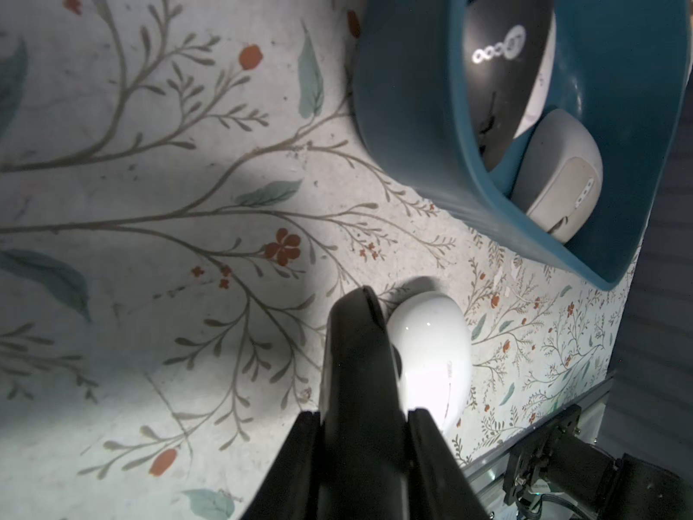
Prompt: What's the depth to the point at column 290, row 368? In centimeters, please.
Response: Approximately 14.0 cm

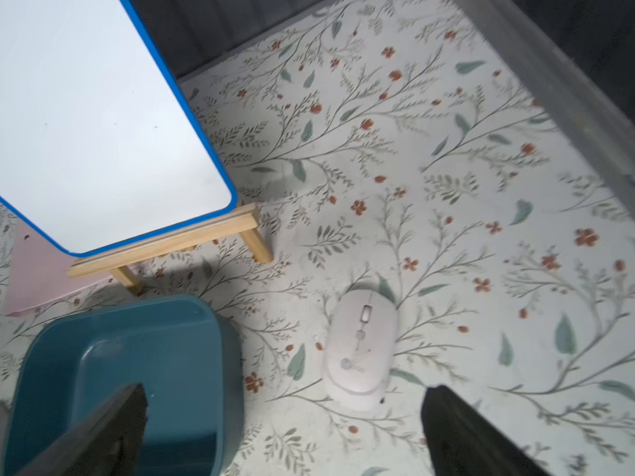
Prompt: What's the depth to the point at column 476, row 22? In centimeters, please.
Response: Approximately 40.7 cm

